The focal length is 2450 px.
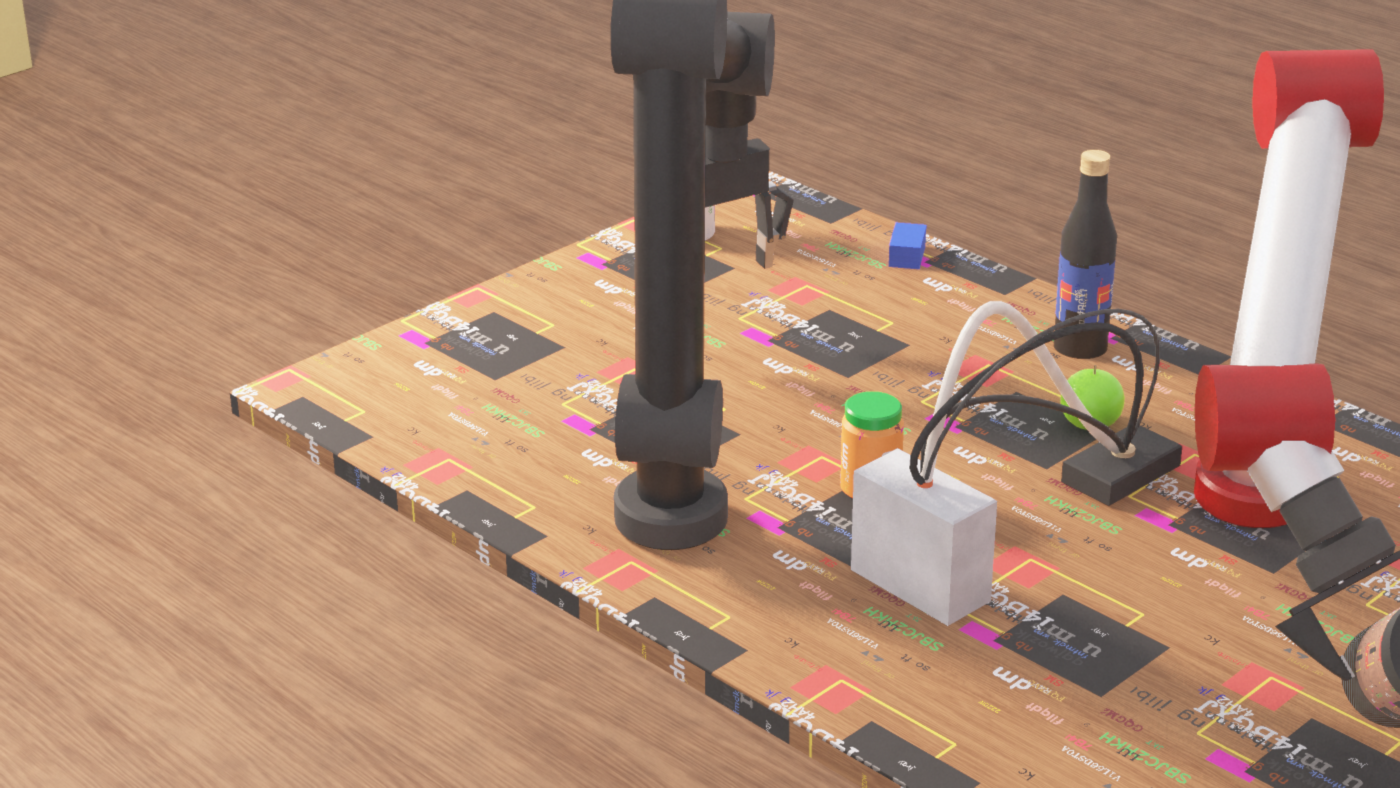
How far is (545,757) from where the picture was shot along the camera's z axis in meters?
3.392

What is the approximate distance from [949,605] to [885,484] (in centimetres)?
12.5

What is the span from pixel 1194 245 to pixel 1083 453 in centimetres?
238.4

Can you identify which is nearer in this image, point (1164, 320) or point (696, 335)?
point (696, 335)

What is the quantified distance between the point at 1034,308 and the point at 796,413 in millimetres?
366

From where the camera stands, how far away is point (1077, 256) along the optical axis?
2.639 m

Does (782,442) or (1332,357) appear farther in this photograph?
(1332,357)

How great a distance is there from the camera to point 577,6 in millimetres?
5899

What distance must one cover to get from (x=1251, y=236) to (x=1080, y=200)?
89.31 inches

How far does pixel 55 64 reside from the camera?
5.601 metres

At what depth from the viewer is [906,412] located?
8.526 ft

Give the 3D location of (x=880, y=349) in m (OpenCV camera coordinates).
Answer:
(0.200, -0.049, 2.719)

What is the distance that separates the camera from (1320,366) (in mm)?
1988

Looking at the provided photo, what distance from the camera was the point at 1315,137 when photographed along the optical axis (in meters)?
2.114

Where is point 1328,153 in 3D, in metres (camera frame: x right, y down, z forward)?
(0.541, -0.207, 2.108)

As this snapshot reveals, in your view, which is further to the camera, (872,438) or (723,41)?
(872,438)

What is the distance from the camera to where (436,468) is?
2506mm
